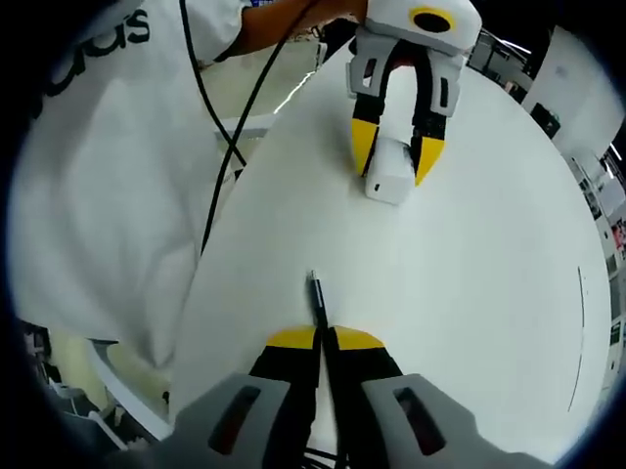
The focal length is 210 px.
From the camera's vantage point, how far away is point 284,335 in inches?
3.71

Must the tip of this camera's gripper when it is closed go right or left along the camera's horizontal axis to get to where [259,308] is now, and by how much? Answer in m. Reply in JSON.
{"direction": "left", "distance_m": 0.055}

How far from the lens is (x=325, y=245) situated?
0.152 m

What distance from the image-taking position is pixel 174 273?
0.173 meters

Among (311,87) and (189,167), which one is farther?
(311,87)

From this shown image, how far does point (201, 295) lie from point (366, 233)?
0.135 meters

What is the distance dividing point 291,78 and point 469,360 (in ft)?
8.528

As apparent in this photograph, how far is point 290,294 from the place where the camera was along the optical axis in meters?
0.135

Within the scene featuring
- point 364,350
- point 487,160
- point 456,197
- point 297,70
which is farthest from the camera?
point 297,70

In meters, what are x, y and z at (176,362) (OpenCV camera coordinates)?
(-0.110, 0.092, 0.103)

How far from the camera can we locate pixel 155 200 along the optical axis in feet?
0.476

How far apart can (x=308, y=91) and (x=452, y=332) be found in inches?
14.41

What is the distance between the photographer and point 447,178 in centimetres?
19.8

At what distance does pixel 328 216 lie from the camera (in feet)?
0.537

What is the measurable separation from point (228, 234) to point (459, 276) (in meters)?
0.194

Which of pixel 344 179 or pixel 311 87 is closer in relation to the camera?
pixel 344 179

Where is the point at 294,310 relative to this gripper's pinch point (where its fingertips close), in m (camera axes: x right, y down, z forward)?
(-0.031, -0.008, 0.002)

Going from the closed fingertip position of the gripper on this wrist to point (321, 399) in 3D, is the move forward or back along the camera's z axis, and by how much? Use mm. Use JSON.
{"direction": "back", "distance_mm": 25}

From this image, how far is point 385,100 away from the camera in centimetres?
27.5

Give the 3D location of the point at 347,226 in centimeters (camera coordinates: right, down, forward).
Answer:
(1.8, -0.9, 16.1)

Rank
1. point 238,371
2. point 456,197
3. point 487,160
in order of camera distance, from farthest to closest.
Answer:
point 487,160, point 456,197, point 238,371

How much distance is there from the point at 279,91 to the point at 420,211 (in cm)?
210.6

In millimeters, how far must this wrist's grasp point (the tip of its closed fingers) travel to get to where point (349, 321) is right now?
5

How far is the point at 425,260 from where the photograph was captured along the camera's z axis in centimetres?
15.1

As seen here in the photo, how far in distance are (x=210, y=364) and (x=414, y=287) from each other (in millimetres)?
158

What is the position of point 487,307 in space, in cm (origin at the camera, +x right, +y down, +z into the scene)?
(14.4, 6.1, 13.3)
